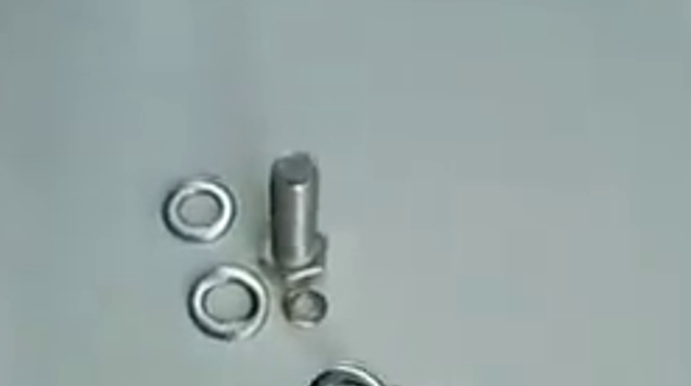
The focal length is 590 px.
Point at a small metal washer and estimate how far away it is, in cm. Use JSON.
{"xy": [205, 188], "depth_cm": 29.7}
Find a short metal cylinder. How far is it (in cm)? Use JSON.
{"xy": [292, 174], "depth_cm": 22.2}
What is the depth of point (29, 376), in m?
0.226
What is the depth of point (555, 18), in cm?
41.5
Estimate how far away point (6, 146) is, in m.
0.314
